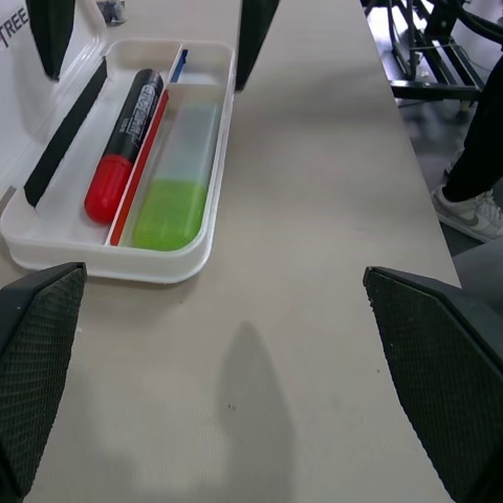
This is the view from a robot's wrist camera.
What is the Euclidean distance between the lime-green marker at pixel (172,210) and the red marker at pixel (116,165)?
36 millimeters
